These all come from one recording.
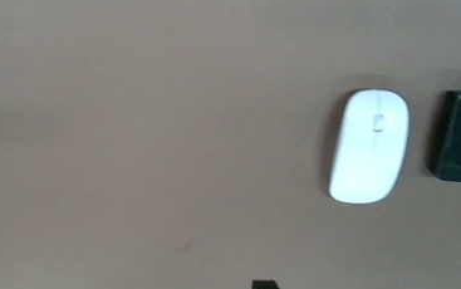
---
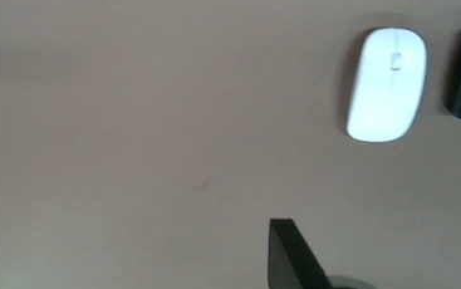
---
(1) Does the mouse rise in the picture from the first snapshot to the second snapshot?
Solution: Yes.
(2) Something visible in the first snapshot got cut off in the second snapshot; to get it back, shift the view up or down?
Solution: Up.
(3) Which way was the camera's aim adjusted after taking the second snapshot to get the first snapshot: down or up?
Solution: Up.
